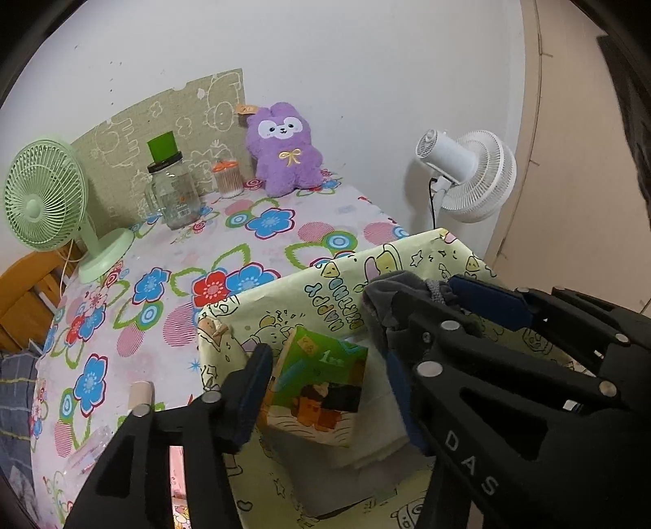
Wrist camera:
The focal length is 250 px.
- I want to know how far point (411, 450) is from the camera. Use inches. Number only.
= 5.6
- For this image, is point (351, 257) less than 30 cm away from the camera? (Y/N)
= Y
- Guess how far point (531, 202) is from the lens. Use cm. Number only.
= 76.8
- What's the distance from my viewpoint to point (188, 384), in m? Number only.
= 0.205
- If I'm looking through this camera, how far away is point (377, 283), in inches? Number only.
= 5.4
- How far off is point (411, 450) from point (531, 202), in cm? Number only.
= 112.5
